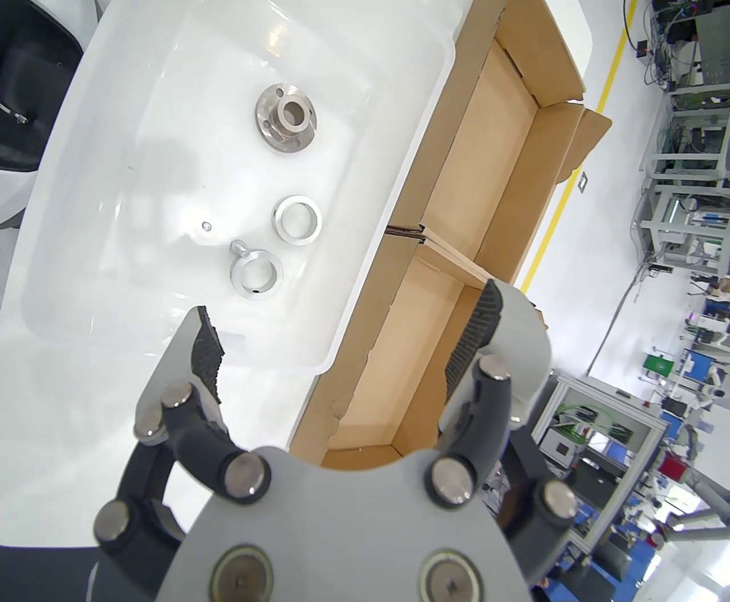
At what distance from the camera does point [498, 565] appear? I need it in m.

0.044

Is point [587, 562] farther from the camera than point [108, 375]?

Yep.

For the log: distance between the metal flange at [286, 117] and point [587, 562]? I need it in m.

3.105

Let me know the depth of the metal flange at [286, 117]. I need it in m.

0.234

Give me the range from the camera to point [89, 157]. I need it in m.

0.190

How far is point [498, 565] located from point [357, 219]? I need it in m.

0.306

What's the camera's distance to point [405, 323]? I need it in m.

0.406

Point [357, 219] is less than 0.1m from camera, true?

Nope.

